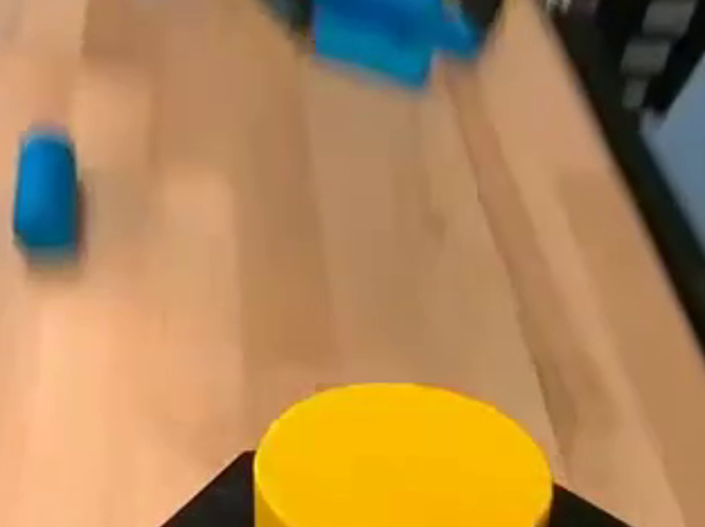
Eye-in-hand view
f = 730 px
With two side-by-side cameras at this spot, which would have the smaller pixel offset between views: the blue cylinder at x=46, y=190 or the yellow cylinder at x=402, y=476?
The blue cylinder

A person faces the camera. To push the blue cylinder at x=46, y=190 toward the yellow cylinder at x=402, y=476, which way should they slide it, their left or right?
Left

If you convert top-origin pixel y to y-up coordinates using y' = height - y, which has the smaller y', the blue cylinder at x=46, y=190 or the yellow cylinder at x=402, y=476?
The yellow cylinder

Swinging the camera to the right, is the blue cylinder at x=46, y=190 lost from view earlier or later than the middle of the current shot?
Earlier

